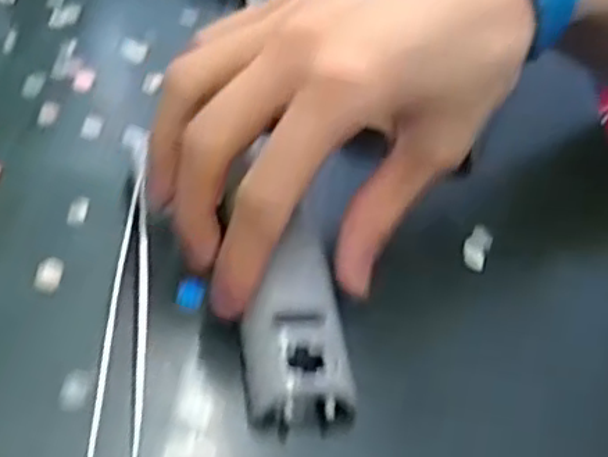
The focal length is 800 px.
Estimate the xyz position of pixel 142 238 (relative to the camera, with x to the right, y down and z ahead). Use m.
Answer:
(-0.054, 0.003, 0.268)

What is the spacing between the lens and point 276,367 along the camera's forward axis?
248 millimetres

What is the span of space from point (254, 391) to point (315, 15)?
4.58 inches

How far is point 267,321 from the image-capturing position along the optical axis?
25.7 centimetres

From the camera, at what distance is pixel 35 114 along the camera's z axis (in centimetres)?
31.7

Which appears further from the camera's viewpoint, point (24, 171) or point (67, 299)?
point (24, 171)

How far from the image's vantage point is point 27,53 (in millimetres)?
338

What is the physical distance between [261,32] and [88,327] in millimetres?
108

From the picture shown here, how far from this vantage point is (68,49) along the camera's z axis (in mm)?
346

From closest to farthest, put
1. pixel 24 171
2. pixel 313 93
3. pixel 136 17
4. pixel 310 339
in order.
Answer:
pixel 313 93, pixel 310 339, pixel 24 171, pixel 136 17

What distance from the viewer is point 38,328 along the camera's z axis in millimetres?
254

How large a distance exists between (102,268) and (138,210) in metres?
0.023

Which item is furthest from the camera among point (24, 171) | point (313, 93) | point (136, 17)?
point (136, 17)

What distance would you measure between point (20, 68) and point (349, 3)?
0.158m

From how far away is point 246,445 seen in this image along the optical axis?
0.252 meters

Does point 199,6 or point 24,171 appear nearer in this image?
point 24,171

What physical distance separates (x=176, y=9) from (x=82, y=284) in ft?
0.580

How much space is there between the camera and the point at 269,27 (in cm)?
25.2

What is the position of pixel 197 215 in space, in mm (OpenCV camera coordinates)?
(-35, -4, 265)

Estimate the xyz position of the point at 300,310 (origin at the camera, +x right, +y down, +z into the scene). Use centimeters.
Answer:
(-0.1, 2.6, 26.2)

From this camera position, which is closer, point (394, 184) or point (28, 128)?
point (394, 184)

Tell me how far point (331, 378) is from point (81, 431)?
0.244 feet

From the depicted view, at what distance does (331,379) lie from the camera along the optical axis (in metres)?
0.249
